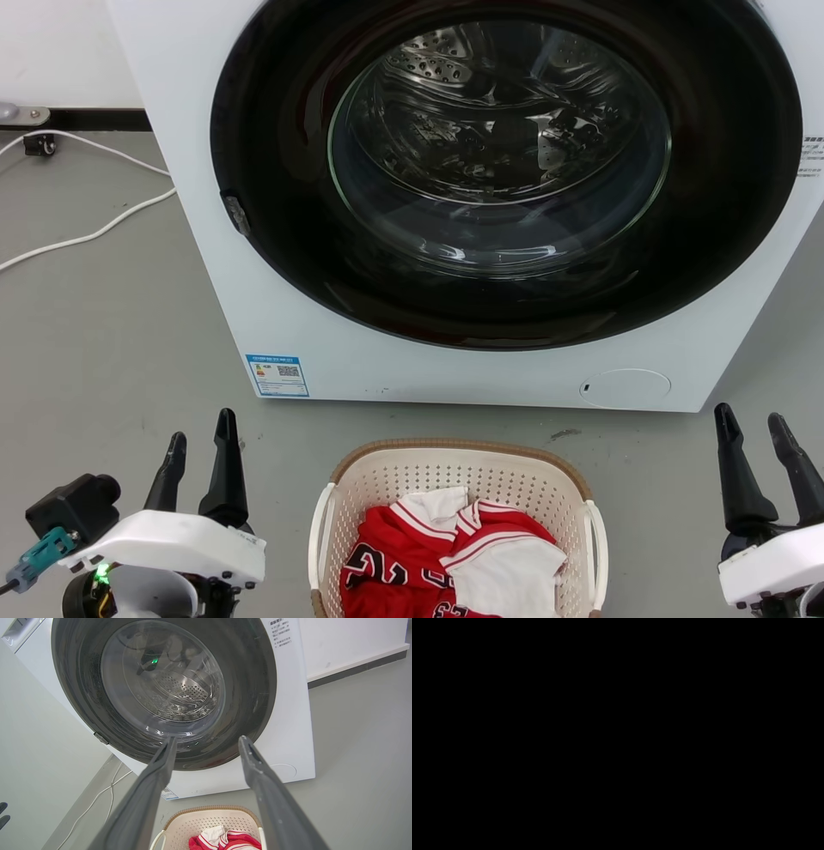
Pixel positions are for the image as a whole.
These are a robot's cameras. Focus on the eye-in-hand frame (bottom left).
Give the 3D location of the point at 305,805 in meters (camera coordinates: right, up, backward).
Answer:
(0.319, -0.231, -0.490)

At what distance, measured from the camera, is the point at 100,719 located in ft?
1.39

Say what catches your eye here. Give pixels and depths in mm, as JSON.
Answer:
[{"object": "laundry basket", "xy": [206, 819], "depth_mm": 506}]

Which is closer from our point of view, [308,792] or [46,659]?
[46,659]

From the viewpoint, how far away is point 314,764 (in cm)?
47.0

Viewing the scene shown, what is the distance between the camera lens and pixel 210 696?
1.316 ft

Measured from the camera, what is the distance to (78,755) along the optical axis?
3.590 ft

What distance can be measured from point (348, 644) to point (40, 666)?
1.20 meters

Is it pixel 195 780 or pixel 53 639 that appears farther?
pixel 195 780

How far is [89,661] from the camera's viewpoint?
1.107ft

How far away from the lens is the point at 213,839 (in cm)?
48.4

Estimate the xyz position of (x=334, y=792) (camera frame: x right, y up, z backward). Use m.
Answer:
(0.408, -0.188, -0.481)

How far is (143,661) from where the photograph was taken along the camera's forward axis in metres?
0.37

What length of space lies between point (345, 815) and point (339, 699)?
1.897ft

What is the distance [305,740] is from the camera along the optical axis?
1.364 ft

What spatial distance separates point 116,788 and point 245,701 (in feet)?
3.52

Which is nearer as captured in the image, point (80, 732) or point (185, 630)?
point (185, 630)

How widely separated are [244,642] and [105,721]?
399 mm
